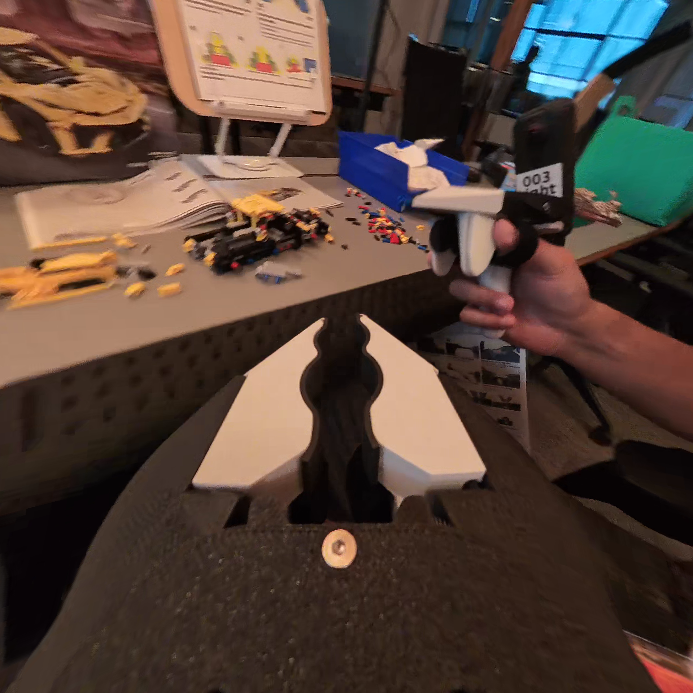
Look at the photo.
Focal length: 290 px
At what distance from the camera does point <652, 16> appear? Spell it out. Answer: Four thousand three hundred eighty-seven millimetres
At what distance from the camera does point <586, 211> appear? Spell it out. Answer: Nine hundred ninety millimetres
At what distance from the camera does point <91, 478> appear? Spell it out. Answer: One hundred ninety-eight millimetres
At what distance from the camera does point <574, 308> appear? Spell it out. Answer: Two hundred forty-three millimetres
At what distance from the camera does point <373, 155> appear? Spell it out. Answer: Six hundred eighty-nine millimetres
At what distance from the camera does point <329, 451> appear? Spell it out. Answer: Two hundred eighty-nine millimetres
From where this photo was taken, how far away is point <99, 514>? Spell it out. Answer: One hundred ninety-four millimetres
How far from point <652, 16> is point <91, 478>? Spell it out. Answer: Eight thousand one hundred forty millimetres
